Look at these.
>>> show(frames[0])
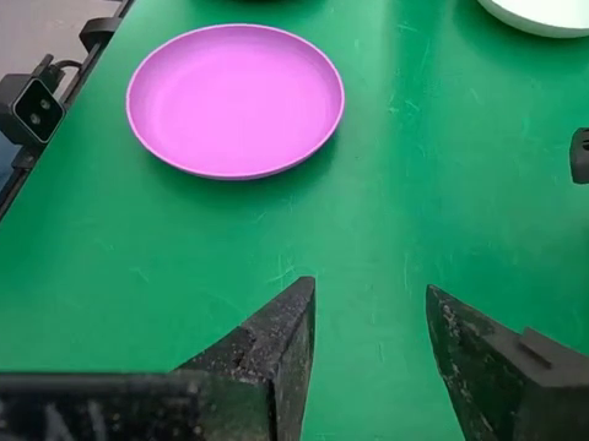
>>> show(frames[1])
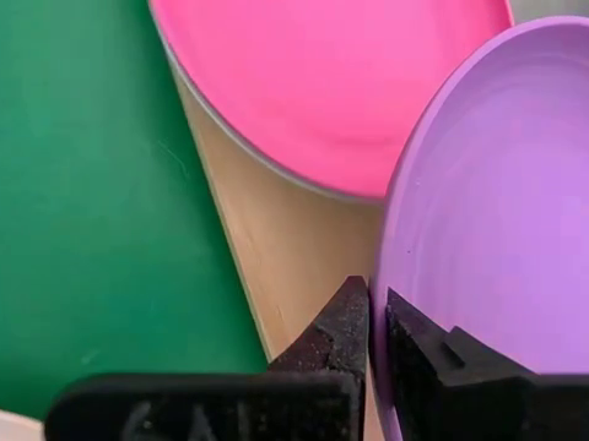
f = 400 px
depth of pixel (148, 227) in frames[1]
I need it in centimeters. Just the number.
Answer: 21.1
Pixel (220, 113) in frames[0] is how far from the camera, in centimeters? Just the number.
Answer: 37.3
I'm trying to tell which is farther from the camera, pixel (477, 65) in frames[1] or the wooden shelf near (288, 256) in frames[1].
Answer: wooden shelf near (288, 256) in frames[1]
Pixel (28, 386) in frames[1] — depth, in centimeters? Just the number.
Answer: 18.7
